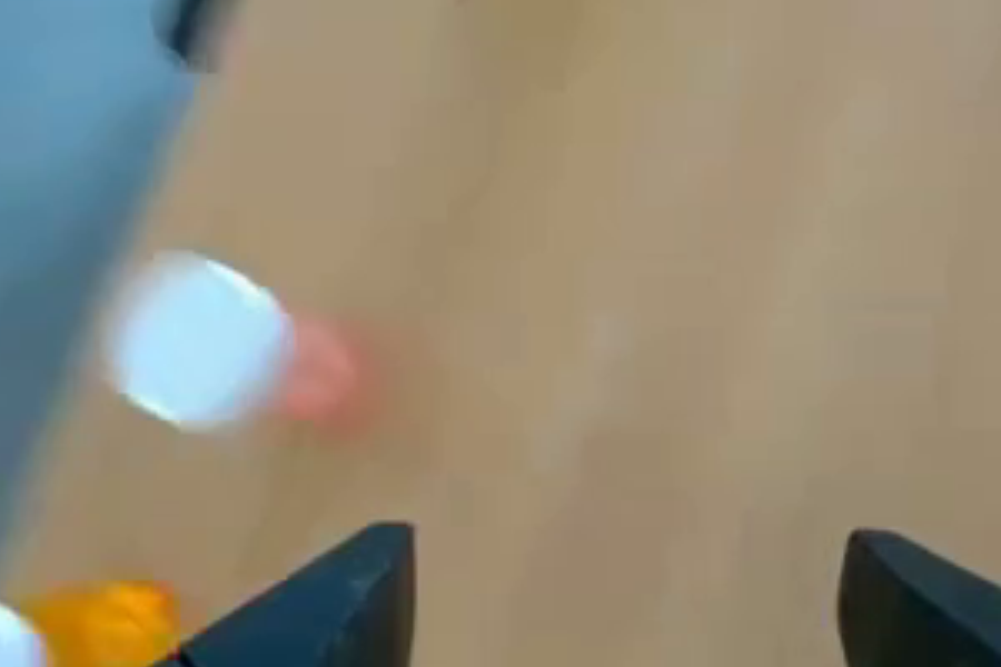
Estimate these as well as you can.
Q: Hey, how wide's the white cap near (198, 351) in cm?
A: 2.8cm
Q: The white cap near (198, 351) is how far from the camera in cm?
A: 17.2cm
